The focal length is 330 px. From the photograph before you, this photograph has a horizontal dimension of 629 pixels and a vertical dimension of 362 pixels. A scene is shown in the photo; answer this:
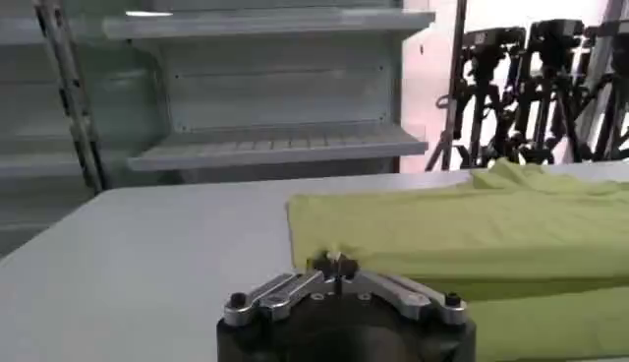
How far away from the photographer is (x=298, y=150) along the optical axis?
98.2 cm

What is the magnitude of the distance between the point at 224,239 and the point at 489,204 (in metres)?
0.343

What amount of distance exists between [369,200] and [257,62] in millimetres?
949

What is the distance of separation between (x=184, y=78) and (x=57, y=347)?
1.156 m

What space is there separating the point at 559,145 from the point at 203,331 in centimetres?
157.8

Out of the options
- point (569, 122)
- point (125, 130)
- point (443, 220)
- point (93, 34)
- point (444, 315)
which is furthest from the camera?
point (569, 122)

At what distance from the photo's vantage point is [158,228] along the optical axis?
400 mm

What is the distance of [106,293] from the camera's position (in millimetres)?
287

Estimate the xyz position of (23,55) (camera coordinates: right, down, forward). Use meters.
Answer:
(-1.044, -0.461, 1.152)

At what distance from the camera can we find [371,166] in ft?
4.369

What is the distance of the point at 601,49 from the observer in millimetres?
1239

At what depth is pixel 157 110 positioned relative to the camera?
1209 millimetres

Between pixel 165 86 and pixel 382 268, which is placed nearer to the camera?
pixel 382 268

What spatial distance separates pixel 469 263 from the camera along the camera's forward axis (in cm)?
30.0

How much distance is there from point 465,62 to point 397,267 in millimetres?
1078

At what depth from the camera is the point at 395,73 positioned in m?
1.262

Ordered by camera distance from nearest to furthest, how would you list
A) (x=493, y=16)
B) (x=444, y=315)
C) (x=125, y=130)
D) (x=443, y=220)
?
(x=444, y=315)
(x=443, y=220)
(x=125, y=130)
(x=493, y=16)

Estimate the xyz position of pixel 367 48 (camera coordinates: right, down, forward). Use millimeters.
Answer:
(196, -518, 1229)

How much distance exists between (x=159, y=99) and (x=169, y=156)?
1.208ft

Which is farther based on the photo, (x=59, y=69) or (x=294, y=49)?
(x=294, y=49)

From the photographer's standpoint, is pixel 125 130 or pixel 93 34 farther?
pixel 125 130

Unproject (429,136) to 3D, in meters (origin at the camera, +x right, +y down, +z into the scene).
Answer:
(0.489, -0.208, 1.383)

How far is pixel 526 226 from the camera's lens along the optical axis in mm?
369
